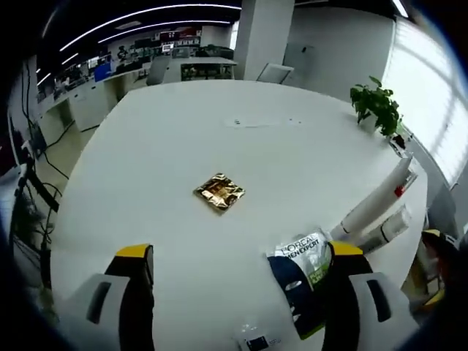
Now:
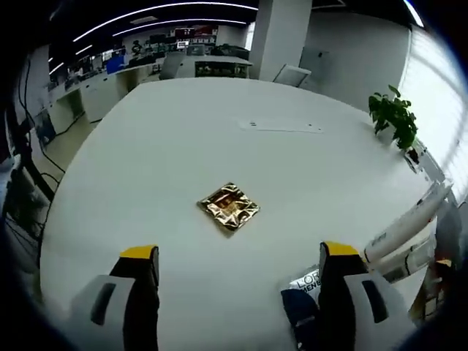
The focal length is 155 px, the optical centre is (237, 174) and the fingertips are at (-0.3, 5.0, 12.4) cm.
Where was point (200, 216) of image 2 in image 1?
[195, 201]
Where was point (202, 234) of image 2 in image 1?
[197, 216]
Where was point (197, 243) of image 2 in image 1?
[194, 223]
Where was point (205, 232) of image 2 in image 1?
[199, 214]
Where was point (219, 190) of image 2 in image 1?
[210, 179]
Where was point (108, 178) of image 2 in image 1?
[110, 179]
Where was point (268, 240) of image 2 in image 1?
[254, 216]
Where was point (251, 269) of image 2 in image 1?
[241, 240]
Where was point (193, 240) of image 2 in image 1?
[190, 221]
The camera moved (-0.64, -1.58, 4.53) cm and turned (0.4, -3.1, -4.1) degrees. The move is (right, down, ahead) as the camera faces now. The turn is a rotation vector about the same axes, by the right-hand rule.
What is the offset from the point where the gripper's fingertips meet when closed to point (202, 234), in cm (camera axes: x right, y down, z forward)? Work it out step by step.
Same point in image 1: (197, 216)
Lens distortion: too large to triangulate
Estimated depth: about 17.9 cm
Right of the camera: about -4.3 cm
Down from the camera: about 7.4 cm
Offset = (right, down, depth) - fingertips = (-4.3, 7.4, 17.9) - (-0.3, 5.0, 12.4) = (-4.0, 2.4, 5.5) cm
Between the fingers? no
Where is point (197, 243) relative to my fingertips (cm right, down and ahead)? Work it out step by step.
Same point in image 1: (194, 223)
Lens distortion: too large to triangulate
Estimated depth: about 16.9 cm
Right of the camera: about -4.9 cm
Down from the camera: about 8.3 cm
Offset = (right, down, depth) - fingertips = (-4.9, 8.3, 16.9) - (-0.3, 5.0, 12.4) = (-4.6, 3.3, 4.5) cm
Between the fingers? no
